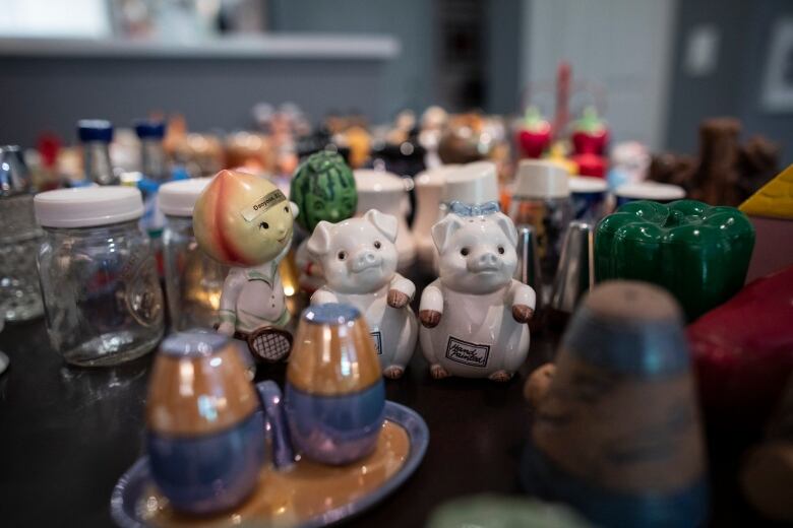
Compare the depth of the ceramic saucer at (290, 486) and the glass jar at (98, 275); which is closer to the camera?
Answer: The ceramic saucer, it seems.
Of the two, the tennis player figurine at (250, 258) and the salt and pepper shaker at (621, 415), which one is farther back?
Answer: The farther one is the tennis player figurine.
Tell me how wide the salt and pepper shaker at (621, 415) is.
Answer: It's about 2.3 inches across.
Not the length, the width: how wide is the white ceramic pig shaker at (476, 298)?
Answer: Around 2.2 inches across.
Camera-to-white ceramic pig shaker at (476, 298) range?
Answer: Approximately 16.3 inches.
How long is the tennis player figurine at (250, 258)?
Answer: About 3.7 inches.
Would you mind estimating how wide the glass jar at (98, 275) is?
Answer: 2.5 inches or so.
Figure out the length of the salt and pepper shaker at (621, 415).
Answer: It comes to about 3.4 inches.
